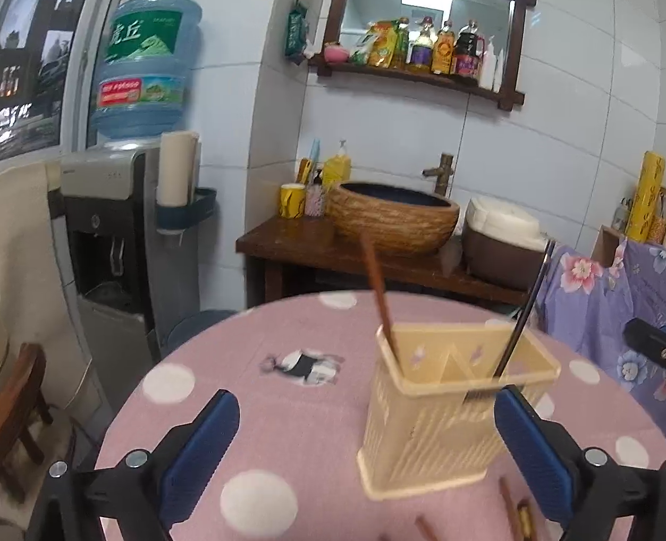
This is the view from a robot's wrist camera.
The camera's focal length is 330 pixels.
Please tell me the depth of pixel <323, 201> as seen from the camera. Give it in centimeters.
About 108.4 cm.
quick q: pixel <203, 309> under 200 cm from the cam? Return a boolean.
True
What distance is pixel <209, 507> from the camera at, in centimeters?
Maybe 21.4 cm.
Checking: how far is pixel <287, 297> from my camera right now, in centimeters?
That's 92.0 cm.
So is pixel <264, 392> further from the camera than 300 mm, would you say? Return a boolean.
True
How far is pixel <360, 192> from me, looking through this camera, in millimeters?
The camera is 1054 mm from pixel <360, 192>.
